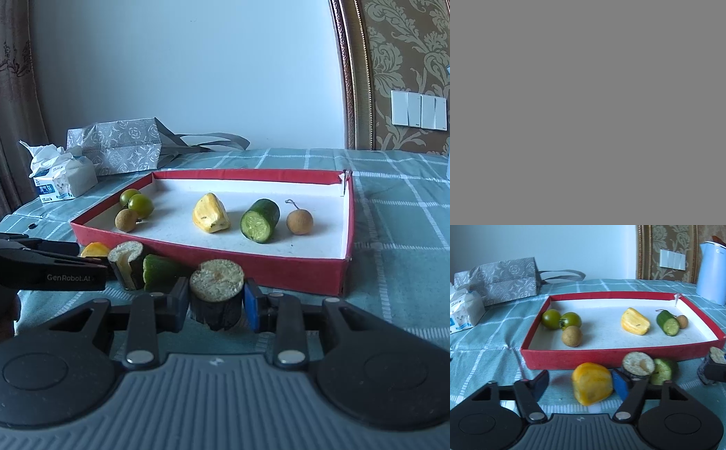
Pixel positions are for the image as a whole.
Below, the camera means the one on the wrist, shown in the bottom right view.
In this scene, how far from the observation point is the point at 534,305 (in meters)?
0.35

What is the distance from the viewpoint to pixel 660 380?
0.453ft

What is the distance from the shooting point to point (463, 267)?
51.0cm

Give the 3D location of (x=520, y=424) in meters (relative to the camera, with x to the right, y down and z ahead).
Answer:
(-0.028, 0.036, 0.049)

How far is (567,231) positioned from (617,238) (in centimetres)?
23.2

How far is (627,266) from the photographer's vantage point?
65.2 cm

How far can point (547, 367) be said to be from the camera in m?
0.17

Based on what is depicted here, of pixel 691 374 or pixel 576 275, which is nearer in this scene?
pixel 691 374

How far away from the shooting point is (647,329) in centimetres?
21.8

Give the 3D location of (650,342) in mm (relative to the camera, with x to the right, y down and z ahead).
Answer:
(96, 8, 214)

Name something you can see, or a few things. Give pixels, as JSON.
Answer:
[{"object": "red tray", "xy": [621, 359]}]

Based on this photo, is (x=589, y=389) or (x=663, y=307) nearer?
(x=589, y=389)

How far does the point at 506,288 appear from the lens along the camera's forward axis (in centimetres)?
36.0

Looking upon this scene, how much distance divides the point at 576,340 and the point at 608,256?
58.5 centimetres

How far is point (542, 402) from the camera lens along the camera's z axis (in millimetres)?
140

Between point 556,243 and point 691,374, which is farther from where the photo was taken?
point 556,243

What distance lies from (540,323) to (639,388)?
19.3 cm

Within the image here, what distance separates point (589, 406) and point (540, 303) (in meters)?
0.30
